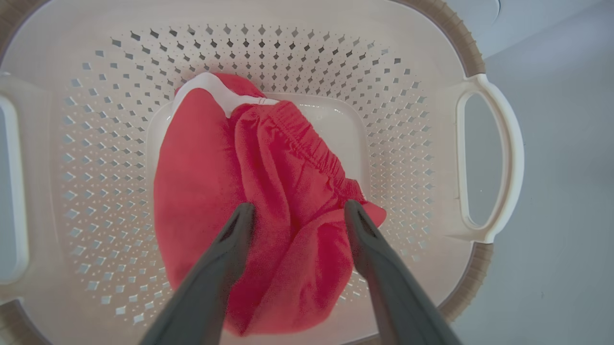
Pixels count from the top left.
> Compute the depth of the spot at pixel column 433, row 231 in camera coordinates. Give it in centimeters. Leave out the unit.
16.1
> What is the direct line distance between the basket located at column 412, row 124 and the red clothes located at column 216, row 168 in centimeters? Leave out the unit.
14.0
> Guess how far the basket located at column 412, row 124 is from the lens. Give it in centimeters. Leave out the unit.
17.3
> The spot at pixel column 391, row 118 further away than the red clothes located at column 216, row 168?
Yep
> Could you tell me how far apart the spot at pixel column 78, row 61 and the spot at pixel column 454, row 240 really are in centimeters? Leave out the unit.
28.9
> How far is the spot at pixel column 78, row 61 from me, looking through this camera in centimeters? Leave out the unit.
16.0
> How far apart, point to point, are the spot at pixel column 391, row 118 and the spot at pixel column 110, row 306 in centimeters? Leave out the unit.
25.9
